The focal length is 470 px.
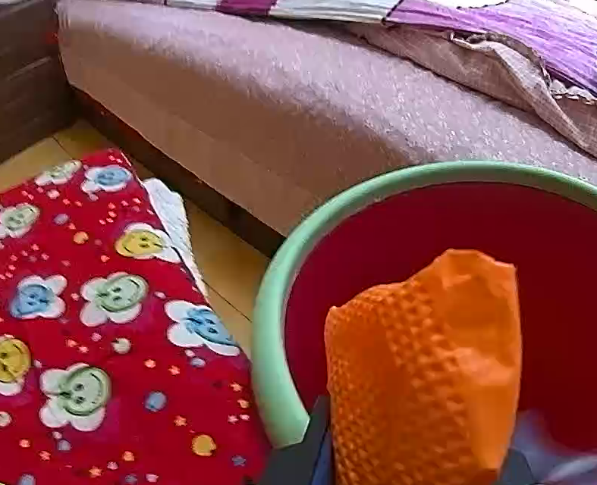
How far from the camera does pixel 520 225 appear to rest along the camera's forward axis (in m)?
0.276

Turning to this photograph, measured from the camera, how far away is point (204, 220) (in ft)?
3.664

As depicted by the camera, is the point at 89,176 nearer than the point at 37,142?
Yes

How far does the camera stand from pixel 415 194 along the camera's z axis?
27.1cm

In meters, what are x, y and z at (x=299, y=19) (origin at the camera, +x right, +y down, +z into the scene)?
(-0.019, -0.479, 0.926)

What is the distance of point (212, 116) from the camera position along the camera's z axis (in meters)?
0.866

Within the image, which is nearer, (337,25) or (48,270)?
(48,270)

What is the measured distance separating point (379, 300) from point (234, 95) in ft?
2.489

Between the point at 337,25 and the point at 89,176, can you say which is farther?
the point at 337,25

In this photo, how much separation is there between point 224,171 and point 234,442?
0.796m

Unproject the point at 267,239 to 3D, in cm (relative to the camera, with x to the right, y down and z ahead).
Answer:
(-6.5, -0.8, 97.0)

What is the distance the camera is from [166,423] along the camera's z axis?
176 mm

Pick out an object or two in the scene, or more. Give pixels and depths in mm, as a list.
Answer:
- red smiley mat (69, 320): 219 mm
- orange textured bag (426, 418): 76 mm
- bed (373, 77): 707 mm

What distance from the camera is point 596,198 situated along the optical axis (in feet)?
0.798

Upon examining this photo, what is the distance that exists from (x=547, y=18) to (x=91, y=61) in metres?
1.247

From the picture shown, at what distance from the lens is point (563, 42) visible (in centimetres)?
78.8

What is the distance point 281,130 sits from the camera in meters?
0.742

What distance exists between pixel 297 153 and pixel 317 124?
0.073 metres
